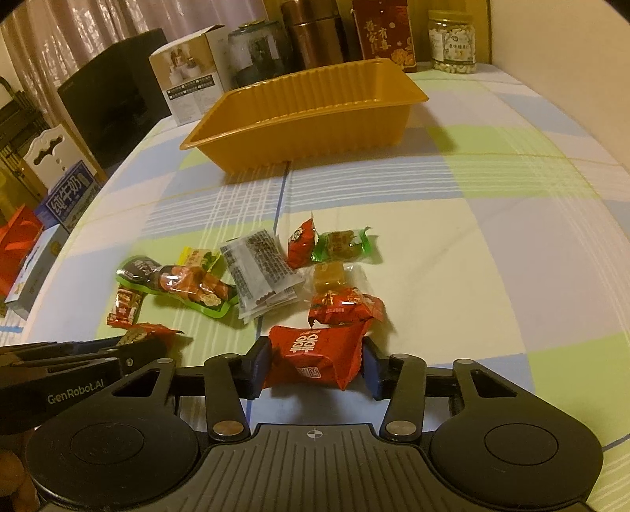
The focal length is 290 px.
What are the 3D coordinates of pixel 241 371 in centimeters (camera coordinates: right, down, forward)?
(-2.5, 3.4, 9.7)

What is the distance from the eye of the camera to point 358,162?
0.969 feet

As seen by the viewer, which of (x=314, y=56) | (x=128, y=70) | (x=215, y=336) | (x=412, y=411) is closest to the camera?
(x=412, y=411)

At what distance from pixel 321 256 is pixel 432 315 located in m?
0.09

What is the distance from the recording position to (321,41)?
1.396ft

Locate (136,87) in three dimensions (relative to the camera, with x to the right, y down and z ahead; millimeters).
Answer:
(-502, -522, 593)

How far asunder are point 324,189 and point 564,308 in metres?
0.23

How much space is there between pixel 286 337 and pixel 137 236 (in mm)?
251

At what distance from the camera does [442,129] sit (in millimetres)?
310

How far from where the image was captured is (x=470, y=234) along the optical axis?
0.21m

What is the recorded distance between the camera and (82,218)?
39.3 centimetres

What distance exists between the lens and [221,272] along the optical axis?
9.41 inches

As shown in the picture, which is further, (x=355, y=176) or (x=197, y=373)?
(x=355, y=176)

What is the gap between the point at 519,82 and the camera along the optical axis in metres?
0.40

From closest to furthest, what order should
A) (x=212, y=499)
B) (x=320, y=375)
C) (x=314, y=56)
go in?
(x=212, y=499) < (x=320, y=375) < (x=314, y=56)

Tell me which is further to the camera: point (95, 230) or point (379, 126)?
point (95, 230)

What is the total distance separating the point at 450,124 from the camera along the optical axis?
31.6 cm

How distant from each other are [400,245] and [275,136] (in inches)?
6.90

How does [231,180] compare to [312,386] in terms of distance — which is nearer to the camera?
[312,386]

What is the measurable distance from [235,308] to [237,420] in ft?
0.52

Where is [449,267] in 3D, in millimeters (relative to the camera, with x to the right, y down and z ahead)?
(95, -4, 194)

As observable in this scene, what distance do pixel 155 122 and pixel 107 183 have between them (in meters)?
0.37

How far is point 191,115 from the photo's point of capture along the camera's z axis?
1.691ft
